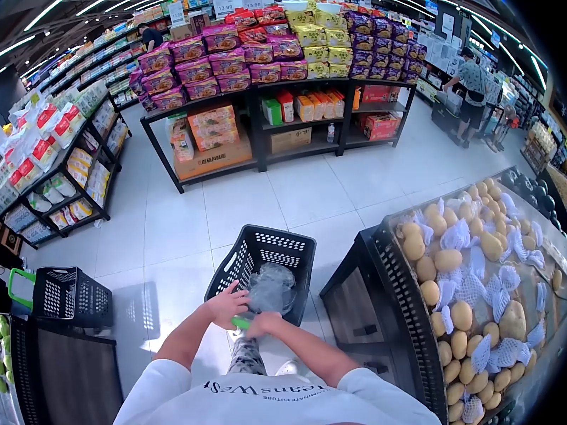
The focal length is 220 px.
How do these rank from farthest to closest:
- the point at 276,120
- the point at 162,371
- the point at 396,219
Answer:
the point at 276,120 > the point at 396,219 > the point at 162,371

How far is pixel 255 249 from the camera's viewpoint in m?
1.259

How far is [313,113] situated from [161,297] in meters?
1.824

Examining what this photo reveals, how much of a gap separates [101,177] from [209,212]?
132.6 centimetres

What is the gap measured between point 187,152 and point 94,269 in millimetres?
1385

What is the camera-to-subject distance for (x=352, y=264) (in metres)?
0.788

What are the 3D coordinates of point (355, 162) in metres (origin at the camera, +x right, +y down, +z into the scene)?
(0.705, -0.488, 2.001)

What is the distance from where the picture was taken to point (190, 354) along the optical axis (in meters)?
0.312

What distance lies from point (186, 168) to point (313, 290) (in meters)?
1.360

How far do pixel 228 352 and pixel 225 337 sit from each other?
124 millimetres

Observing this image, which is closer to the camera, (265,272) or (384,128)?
(265,272)

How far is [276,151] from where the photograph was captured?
185.2 cm

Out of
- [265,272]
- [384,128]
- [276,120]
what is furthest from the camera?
[384,128]

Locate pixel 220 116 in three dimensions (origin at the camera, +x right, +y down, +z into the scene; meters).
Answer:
(-0.456, -0.738, 1.487)

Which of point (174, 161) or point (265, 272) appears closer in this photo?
point (265, 272)

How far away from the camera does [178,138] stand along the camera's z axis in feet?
4.746

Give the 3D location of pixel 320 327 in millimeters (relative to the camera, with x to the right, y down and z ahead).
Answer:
(262, 737, 1271)

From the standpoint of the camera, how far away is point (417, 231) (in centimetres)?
51.3

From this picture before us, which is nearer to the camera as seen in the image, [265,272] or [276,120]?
[265,272]

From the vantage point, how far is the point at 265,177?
6.390ft

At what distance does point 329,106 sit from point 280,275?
1.337 meters

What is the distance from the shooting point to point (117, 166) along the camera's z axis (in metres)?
2.071

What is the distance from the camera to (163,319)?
120.9 centimetres
